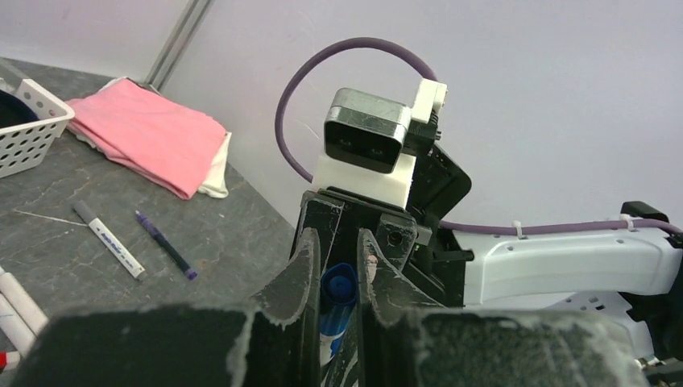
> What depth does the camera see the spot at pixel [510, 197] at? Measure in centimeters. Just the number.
62.2
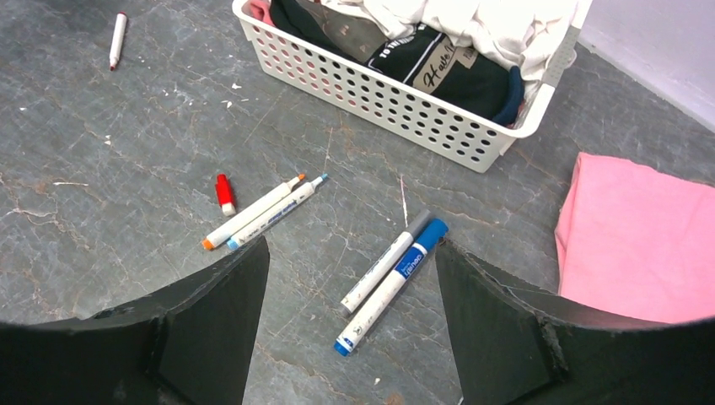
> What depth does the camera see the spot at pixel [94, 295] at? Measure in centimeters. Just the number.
31.2
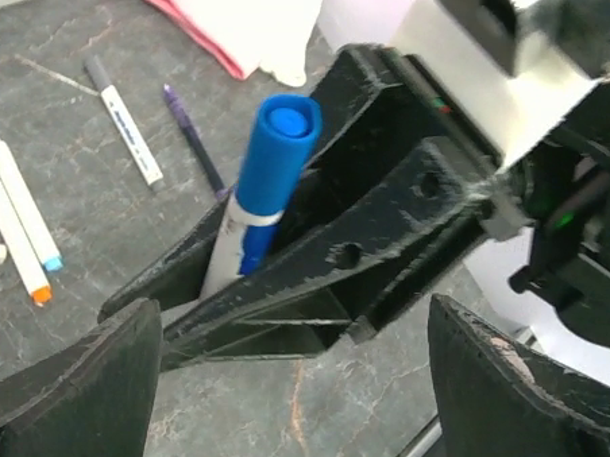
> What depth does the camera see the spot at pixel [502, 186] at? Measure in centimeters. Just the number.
17.1
